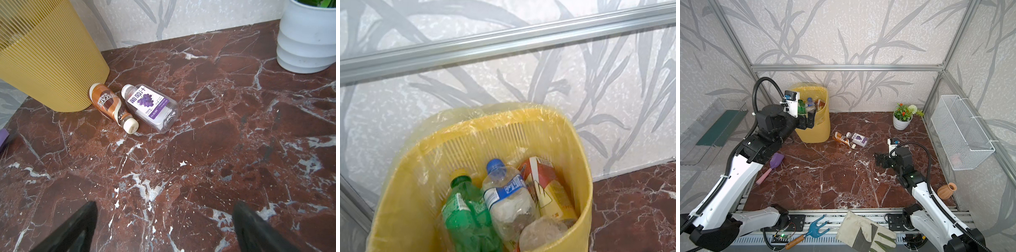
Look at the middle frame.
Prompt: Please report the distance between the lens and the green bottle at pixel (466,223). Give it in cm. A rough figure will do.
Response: 36 centimeters

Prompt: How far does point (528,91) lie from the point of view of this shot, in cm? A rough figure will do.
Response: 54 centimeters

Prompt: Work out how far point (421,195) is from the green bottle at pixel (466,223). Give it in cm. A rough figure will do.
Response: 9 centimeters

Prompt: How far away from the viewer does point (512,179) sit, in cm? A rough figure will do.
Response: 40 centimeters

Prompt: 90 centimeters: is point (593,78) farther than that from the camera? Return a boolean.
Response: false

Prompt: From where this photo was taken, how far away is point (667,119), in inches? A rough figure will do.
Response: 23 inches

